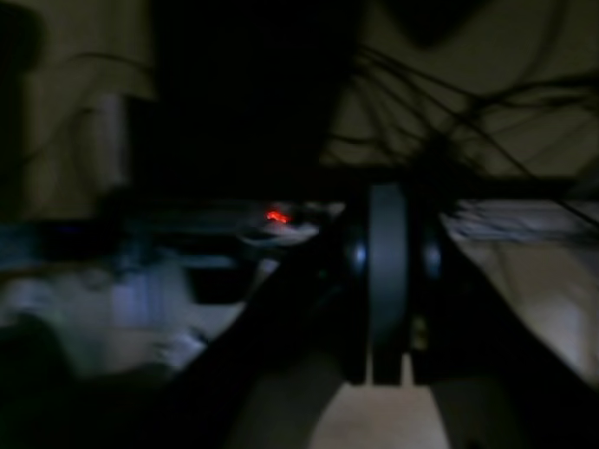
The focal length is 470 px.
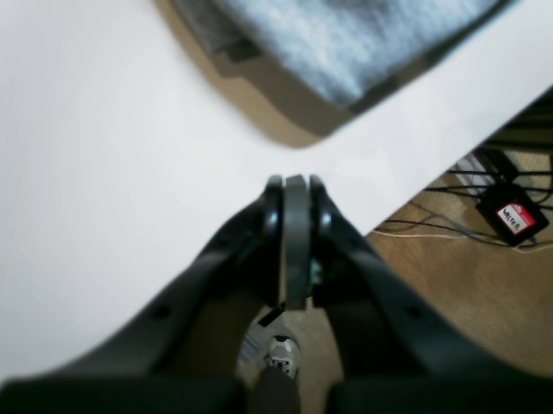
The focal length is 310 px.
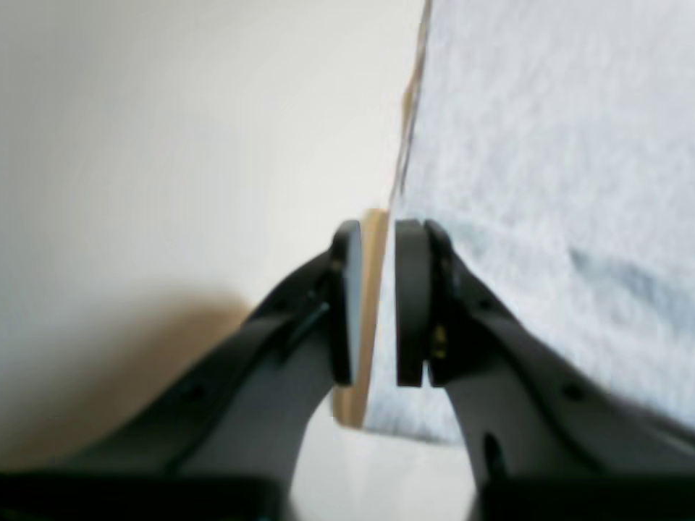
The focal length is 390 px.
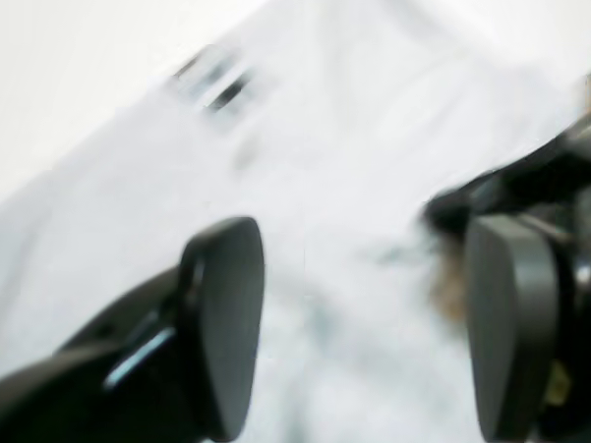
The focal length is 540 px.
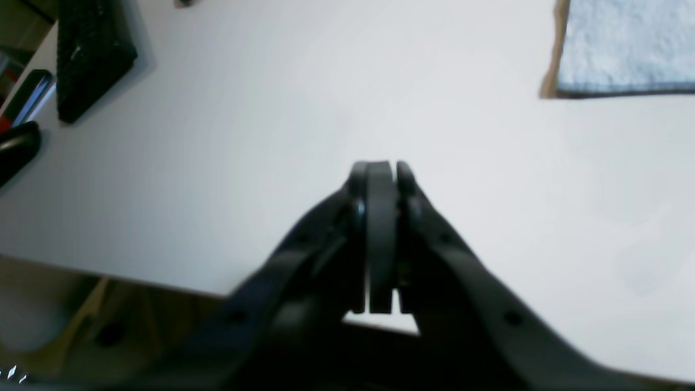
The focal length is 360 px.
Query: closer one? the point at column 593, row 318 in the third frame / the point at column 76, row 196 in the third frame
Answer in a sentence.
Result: The point at column 593, row 318 in the third frame sits closer.
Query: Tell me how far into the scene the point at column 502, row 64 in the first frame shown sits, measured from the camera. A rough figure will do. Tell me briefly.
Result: Close to 22 inches.
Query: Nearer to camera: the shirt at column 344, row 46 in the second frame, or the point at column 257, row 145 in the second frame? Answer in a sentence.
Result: The shirt at column 344, row 46 in the second frame is the nearer one.
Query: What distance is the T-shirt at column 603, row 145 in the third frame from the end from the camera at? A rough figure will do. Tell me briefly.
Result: Depth: 8 inches.
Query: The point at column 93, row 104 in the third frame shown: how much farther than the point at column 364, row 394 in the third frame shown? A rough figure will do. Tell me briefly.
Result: Looks like 3 inches.
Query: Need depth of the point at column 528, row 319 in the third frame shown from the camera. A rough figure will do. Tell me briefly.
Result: Looks like 7 inches.
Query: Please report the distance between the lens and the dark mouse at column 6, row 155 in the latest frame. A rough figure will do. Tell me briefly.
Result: Roughly 22 inches.
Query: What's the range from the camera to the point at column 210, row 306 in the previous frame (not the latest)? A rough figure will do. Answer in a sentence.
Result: It's about 4 inches away.
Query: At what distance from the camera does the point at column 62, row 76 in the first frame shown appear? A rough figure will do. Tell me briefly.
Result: 31 inches or so.
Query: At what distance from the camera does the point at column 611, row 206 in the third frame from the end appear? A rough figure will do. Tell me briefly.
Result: Roughly 7 inches.
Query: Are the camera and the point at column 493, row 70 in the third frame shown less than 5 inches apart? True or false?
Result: False
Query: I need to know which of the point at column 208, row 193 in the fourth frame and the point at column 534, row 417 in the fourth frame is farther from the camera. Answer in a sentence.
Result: The point at column 208, row 193 in the fourth frame, it's more distant.
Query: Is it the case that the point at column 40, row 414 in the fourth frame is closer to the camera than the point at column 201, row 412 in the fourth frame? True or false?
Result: True
